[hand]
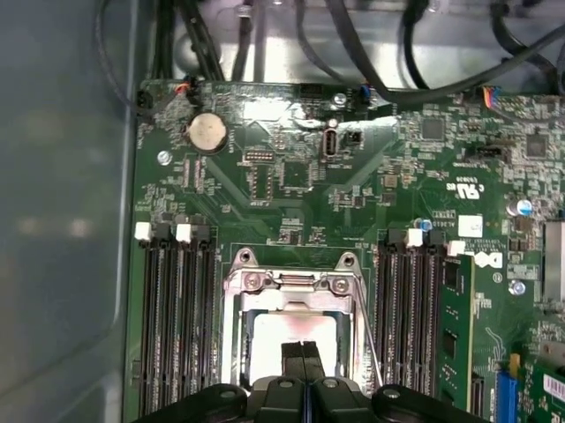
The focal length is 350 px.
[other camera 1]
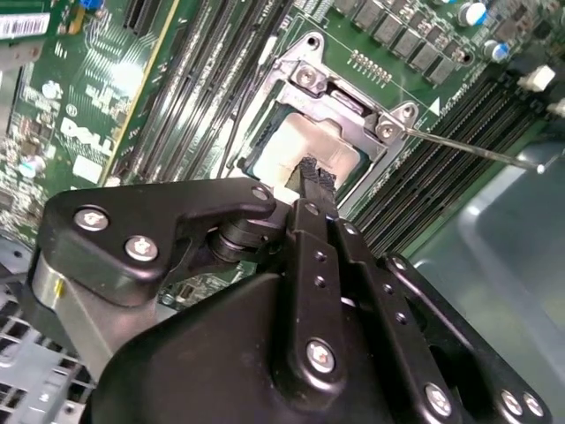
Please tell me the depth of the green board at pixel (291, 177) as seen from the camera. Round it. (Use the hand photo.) Depth: 19cm.
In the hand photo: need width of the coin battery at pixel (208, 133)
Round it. 2cm or so.
